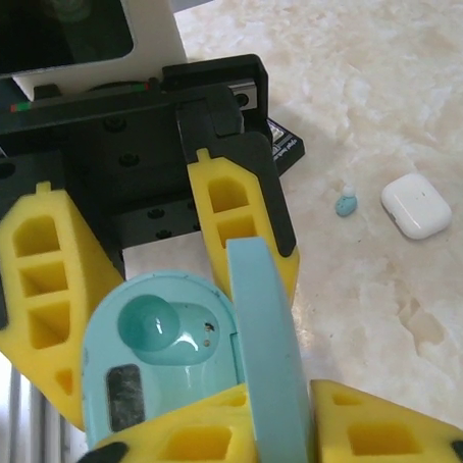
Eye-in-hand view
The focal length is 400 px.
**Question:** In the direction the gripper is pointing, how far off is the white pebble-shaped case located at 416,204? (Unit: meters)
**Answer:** 0.253

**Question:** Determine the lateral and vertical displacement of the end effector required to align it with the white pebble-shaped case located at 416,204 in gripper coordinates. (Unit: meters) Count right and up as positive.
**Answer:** (0.110, -0.041)

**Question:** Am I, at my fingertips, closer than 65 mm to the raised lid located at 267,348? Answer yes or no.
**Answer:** Yes.

